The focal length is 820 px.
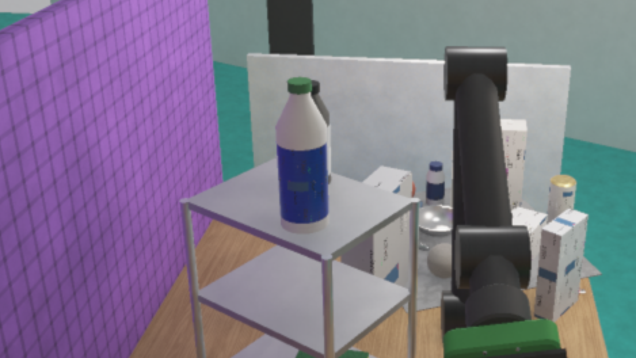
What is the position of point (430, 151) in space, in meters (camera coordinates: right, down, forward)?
(0.296, -0.073, 2.128)

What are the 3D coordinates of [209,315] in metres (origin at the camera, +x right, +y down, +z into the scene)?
(-0.188, 0.240, 1.490)

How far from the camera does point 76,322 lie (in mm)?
1200

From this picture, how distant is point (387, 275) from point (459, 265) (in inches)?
20.77

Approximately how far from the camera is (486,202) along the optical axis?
0.954 m

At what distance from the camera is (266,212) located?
3.757 ft

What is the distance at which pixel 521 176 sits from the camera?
5.630 feet

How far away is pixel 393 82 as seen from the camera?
81.24 inches

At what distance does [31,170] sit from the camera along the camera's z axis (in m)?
1.058

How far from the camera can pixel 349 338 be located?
113.2cm

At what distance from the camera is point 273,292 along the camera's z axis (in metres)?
1.245

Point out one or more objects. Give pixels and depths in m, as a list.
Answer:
- ball [440, 261]: 1.519 m
- box [560, 265]: 1.363 m
- bowl [435, 220]: 1.752 m
